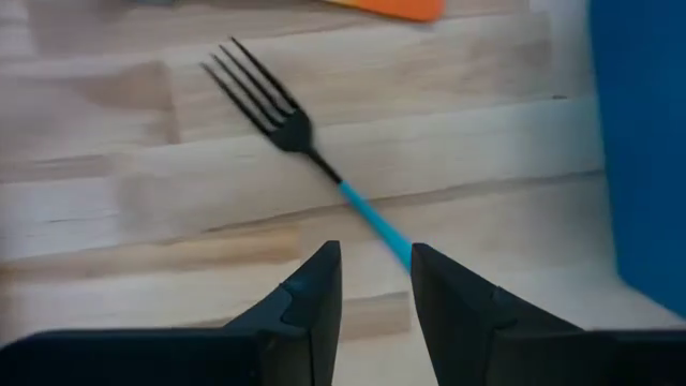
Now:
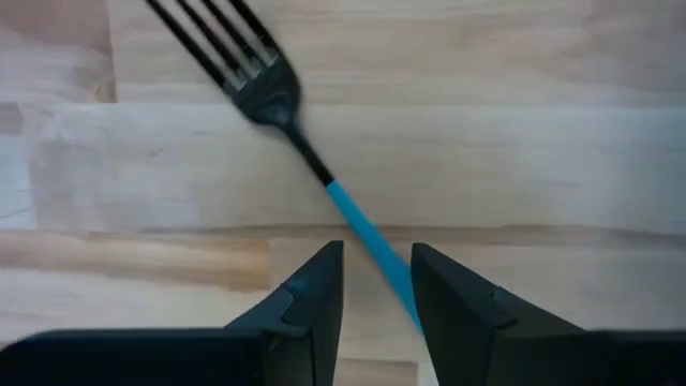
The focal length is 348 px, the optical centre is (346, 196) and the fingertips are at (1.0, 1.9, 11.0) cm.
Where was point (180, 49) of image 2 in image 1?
[228, 104]
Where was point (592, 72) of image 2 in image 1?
[480, 87]
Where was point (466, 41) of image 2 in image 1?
[405, 78]
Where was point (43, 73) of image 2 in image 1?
[122, 129]
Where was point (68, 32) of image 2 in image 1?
[139, 100]
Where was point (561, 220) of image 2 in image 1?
[484, 178]
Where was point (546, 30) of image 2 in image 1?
[450, 67]
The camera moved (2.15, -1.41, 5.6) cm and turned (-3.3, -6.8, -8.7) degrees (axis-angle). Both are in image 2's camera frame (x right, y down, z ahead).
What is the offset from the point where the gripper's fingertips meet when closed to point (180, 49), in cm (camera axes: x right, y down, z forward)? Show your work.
Match in image 1: (228, 104)
Lens distortion: small
With the camera's turn undone = (228, 104) rotated by (3.3, 6.8, 8.7) degrees = (287, 72)
Shift in x = 287 - 180 = 107 px
Pixels from centre = 287 - 346 = -59 px
Depth = (focal length · move right - pixels from centre · move ahead) / shift = (348 · 2.15 - (-59) · 5.6) / 107 = (748.2 - (-330.4)) / 107 = 1078.6 / 107 = 10.1 cm
Right of the camera = (x - centre x) · depth / focal length = (180 - 346) · 10.1 / 348 = -4.8 cm
Down from the camera = (y - centre y) · depth / focal length = (49 - 196) · 10.1 / 348 = -4.3 cm
From the fingertips = (right, down, depth) - fingertips = (-4.8, -4.3, 10.1) - (1.0, 1.9, 11.0) = (-5.8, -6.2, -0.9) cm
Between the fingers? no
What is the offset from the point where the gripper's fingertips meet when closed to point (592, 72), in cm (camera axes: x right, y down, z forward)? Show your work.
Match in image 1: (480, 87)
Lens distortion: small
With the camera's turn undone = (480, 87) rotated by (3.3, 6.8, 8.7) degrees = (551, 84)
Shift in x = 551 - 592 = -41 px
Pixels from centre = 551 - 346 = 205 px
Depth = (focal length · move right - pixels from centre · move ahead) / shift = (348 · 2.15 - 205 · 5.6) / (-41) = (748.2 - 1148) / (-41) = -399.8 / (-41) = 9.8 cm
Right of the camera = (x - centre x) · depth / focal length = (592 - 346) · 9.8 / 348 = 6.9 cm
Down from the camera = (y - centre y) · depth / focal length = (72 - 196) · 9.8 / 348 = -3.5 cm
From the fingertips = (right, down, depth) - fingertips = (6.9, -3.5, 9.8) - (1.0, 1.9, 11.0) = (5.9, -5.4, -1.2) cm
Between the fingers? no
